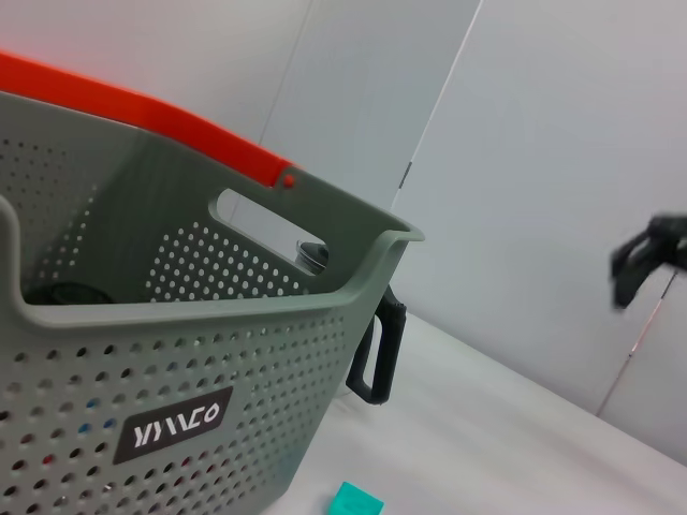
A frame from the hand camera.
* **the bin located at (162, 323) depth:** 22.7cm.
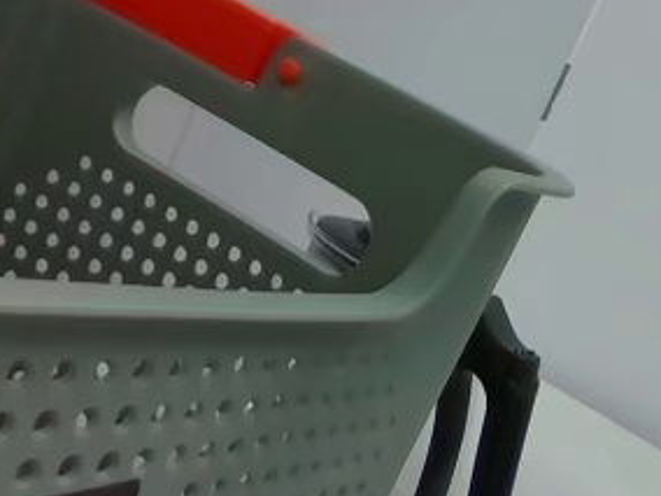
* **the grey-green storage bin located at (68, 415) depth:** 26.4cm.
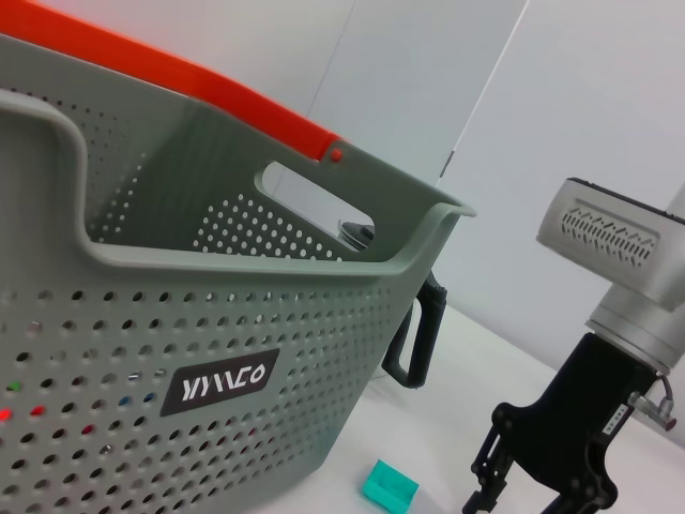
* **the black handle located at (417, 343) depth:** 55.7cm.
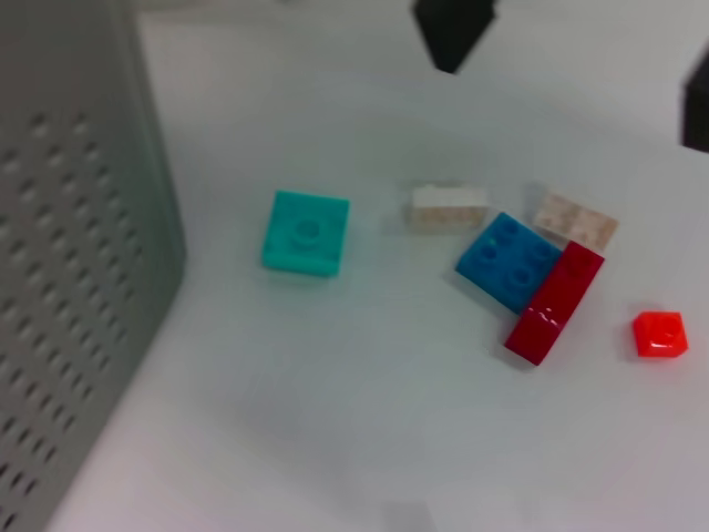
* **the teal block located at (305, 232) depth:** 27.7cm.
